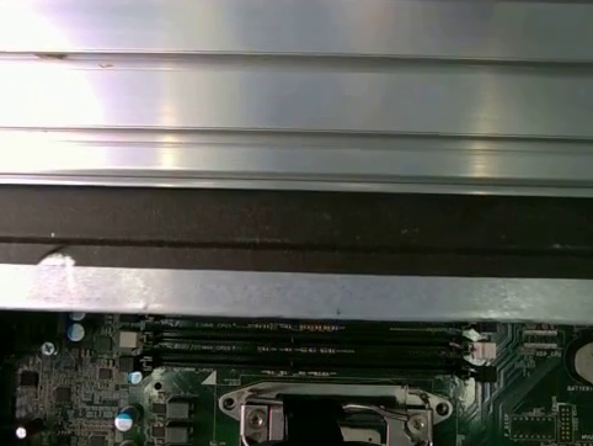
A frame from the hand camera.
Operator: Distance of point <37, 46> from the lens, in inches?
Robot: Point <37, 46> sits 9.8in from the camera.
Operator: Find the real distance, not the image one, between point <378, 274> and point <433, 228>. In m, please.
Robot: The distance separating point <378, 274> and point <433, 228> is roughly 0.010m.
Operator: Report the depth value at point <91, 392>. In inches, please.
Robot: In camera coordinates, point <91, 392> has a depth of 8.4in.
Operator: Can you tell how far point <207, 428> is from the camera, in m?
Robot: The distance from the camera to point <207, 428> is 0.212m.
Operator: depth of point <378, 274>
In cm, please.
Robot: Along the camera's viewing axis, point <378, 274> is 7.1cm out.
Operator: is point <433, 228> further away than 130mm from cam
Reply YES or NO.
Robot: NO.
